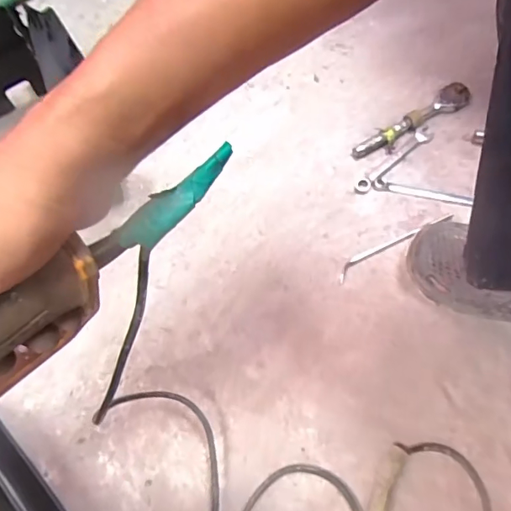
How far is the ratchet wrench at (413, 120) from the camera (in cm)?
68.8
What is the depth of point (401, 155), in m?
0.660
